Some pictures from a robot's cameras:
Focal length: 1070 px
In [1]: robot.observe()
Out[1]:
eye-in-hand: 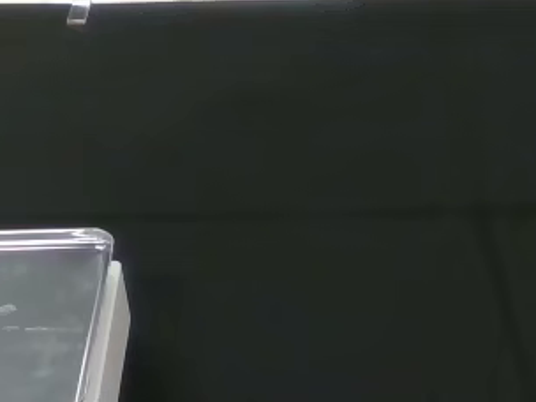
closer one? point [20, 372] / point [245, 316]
point [20, 372]
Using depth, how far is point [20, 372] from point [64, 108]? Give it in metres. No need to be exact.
0.38 metres
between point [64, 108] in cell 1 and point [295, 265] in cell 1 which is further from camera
point [64, 108] in cell 1
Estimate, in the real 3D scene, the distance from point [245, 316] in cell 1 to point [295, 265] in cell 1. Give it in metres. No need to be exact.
0.06 metres
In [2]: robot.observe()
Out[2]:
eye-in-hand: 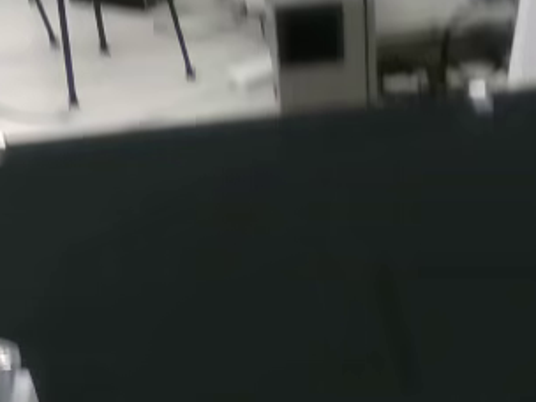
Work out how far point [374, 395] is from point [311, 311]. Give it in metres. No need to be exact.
0.11 metres
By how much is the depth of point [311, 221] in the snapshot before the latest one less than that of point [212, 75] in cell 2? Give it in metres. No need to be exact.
2.15 metres
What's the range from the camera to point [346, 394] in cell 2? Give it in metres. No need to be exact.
0.73 metres
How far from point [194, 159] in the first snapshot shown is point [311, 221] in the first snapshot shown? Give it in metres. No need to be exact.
0.12 metres
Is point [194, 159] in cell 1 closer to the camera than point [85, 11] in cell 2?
yes
